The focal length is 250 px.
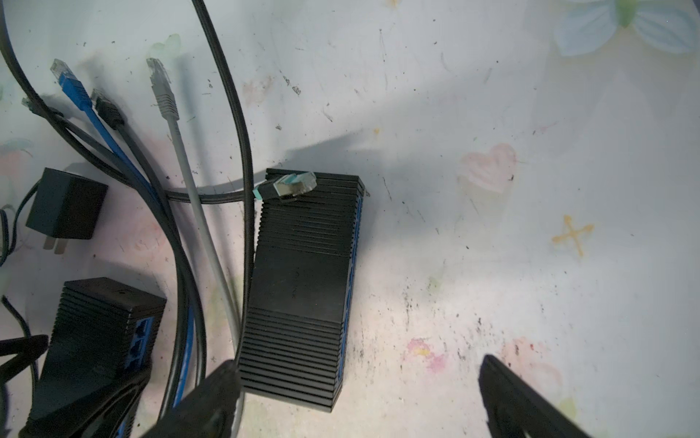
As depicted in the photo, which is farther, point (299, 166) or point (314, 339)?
point (299, 166)

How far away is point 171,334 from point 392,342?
182 millimetres

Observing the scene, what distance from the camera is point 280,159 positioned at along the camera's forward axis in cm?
20.1

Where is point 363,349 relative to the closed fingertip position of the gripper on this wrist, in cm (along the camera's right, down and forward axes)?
(0.6, 3.0, 8.4)

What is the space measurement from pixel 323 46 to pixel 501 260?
0.684 ft

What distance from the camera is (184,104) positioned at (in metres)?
0.22

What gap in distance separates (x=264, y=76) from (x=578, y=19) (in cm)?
23.9

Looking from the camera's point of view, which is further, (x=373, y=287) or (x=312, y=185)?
(x=373, y=287)

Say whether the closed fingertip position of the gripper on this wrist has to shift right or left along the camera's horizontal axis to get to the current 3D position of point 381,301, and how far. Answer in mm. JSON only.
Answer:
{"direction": "right", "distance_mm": 19}

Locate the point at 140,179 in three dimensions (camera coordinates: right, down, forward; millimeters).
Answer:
(-180, -39, 205)

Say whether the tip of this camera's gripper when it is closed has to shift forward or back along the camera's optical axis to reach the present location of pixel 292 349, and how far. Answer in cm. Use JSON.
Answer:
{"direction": "forward", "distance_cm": 6.4}

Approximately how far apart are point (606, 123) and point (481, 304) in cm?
14.4

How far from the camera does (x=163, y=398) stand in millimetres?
201

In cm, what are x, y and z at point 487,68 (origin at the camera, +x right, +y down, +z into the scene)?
(9.7, -11.2, 18.2)

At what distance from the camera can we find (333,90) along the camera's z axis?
0.653ft

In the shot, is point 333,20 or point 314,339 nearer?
point 314,339

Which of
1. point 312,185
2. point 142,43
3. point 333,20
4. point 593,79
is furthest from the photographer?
point 142,43

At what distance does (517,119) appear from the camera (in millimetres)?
176

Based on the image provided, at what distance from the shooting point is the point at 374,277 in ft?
0.59

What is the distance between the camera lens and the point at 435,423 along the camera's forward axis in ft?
0.55

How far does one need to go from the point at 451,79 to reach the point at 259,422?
0.28 metres

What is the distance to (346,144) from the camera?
0.19 m

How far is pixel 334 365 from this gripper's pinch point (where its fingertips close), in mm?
67

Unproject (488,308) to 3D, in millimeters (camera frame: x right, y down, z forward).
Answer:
(91, 51, 169)

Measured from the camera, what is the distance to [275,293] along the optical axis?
0.16m

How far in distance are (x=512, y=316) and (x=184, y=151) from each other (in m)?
0.26

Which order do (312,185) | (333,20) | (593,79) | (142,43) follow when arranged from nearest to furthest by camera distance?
(312,185)
(593,79)
(333,20)
(142,43)
